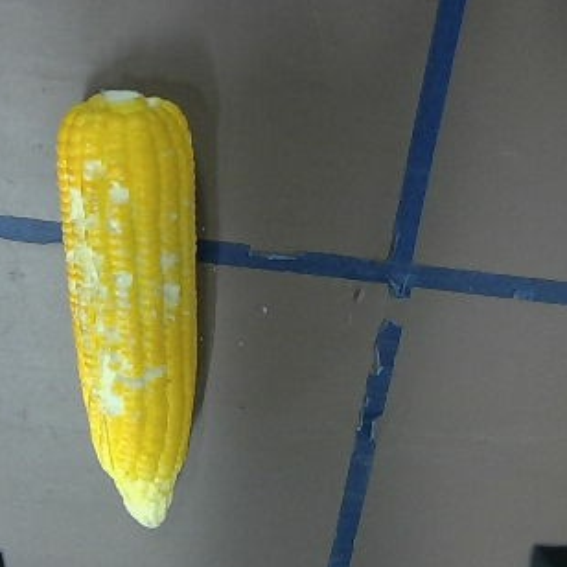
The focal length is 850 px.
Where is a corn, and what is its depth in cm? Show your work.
Location: (126, 157)
Edge pixels: (72, 312), (195, 305)
Size in the image = sqrt((195 - 72)^2 + (312 - 305)^2) = 123 px
Actual size: about 4.6 cm
Distance from the camera = focal length * actual size / size in the image = 850 * 4.6 / 123 = 31.8 cm
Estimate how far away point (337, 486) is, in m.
0.386
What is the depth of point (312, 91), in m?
0.325
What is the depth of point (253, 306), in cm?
35.6
